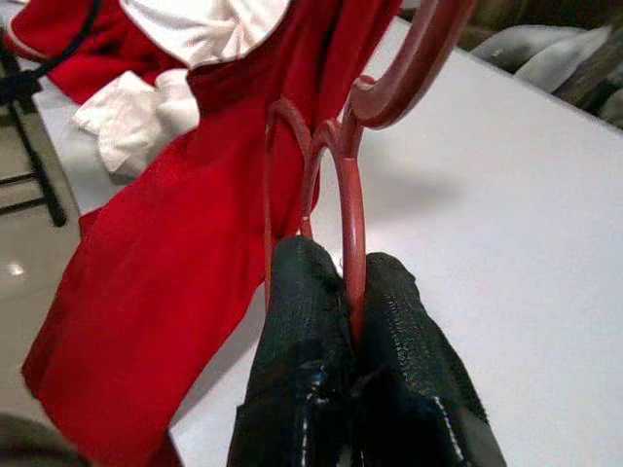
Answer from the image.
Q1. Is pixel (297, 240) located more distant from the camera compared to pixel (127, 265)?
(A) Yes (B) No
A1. (B)

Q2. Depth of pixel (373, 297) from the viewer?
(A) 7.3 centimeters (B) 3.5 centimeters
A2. (A)

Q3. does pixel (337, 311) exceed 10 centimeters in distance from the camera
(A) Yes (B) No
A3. (B)

